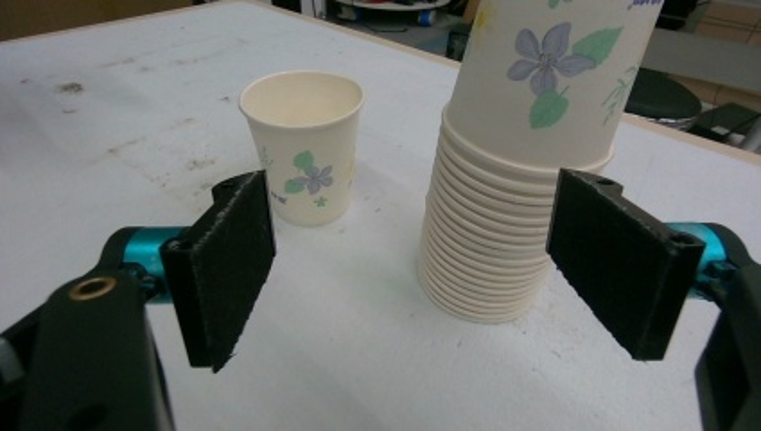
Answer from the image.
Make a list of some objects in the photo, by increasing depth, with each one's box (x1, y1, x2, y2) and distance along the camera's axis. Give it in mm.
- single floral paper cup: [447, 0, 662, 171], 129 mm
- stack of paper cups: [418, 0, 662, 323], 130 mm
- single floral paper cup: [239, 70, 363, 226], 202 mm
- black round stool: [625, 68, 702, 131], 980 mm

